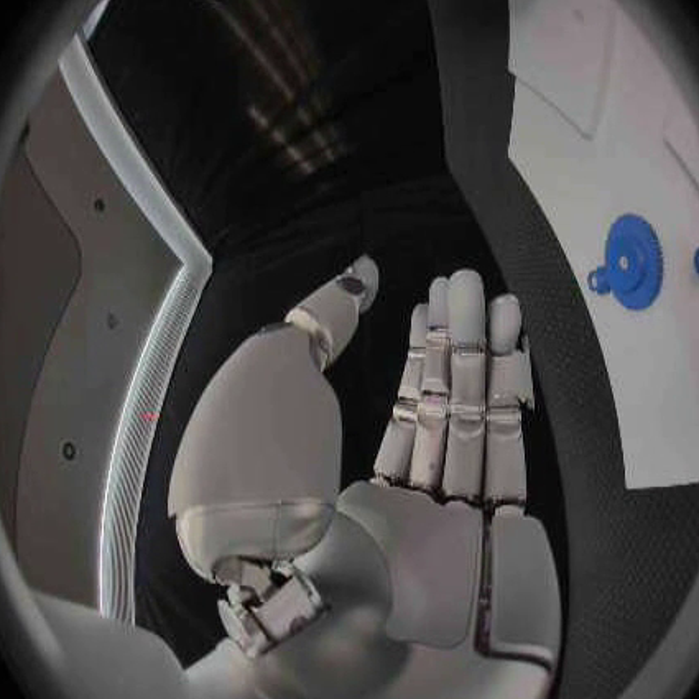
[INFO] point x=296, y=211 depth from viewpoint: 1.34 m
[INFO] range point x=337, y=219 to point x=560, y=313: 1.20 m
[INFO] camera range to point x=295, y=138: 0.97 m
[INFO] nearest to cam (point x=560, y=313|point x=189, y=231): Point x=560, y=313
[INFO] depth to point x=337, y=219: 1.23 m
[INFO] shallower of point x=560, y=451 and point x=275, y=204: Point x=560, y=451
